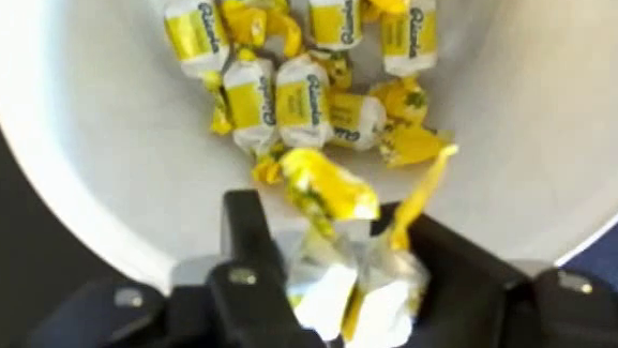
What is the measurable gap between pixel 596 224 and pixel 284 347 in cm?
11.3

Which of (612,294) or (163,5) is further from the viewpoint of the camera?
(163,5)

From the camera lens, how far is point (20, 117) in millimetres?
172

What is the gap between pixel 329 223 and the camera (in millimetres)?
161

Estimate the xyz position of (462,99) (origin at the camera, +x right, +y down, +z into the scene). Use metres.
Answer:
(0.043, -0.021, 0.233)

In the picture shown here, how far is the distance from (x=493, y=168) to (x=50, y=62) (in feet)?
0.386

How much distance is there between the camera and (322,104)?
0.225m

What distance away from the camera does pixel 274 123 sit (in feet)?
0.750

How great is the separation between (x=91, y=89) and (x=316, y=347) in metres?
0.123

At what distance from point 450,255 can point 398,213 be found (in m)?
0.020

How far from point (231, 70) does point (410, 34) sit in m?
0.051

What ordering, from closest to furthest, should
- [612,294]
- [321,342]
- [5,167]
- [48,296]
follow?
[321,342] < [612,294] < [5,167] < [48,296]

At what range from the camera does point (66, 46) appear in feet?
0.620

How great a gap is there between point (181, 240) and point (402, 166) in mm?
69

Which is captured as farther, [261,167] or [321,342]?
[261,167]

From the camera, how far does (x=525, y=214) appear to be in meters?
0.204

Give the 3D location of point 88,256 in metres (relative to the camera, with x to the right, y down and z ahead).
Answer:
(-0.082, 0.031, 0.283)

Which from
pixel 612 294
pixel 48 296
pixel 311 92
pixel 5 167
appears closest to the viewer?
pixel 612 294

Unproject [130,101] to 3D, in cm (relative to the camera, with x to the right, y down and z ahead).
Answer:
(-5.1, -2.1, 21.9)

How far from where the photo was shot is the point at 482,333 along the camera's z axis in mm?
108

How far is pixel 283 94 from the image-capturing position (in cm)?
22.6

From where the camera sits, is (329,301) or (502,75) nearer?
(329,301)

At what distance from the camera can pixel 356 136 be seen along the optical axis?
9.30 inches
